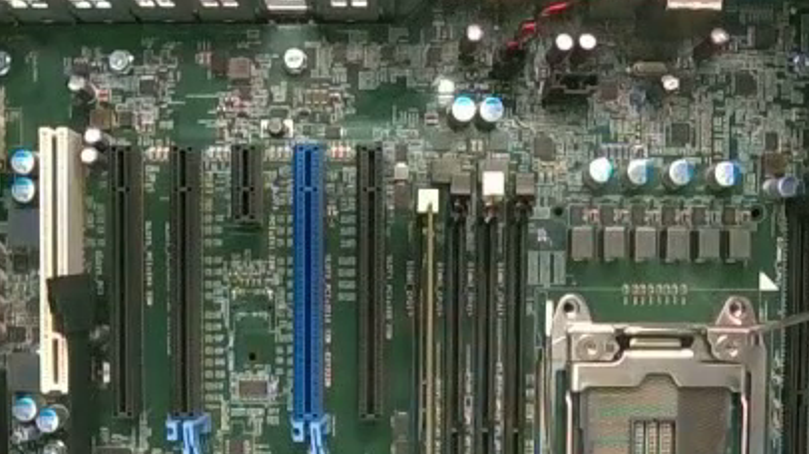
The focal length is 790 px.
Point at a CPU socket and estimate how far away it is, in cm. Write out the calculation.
Pixel: (650, 409)
Endpoints: (539, 446), (764, 446)
Apparent size = 764 - 539 = 225 px
True size: about 7.6 cm
Distance from the camera = focal length * true size / apparent size = 790 * 7.6 / 225 = 26.7 cm
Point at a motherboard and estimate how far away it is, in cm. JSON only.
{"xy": [443, 279], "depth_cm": 26.3}
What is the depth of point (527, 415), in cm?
26.5
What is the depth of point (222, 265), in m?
0.266
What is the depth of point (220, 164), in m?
0.264
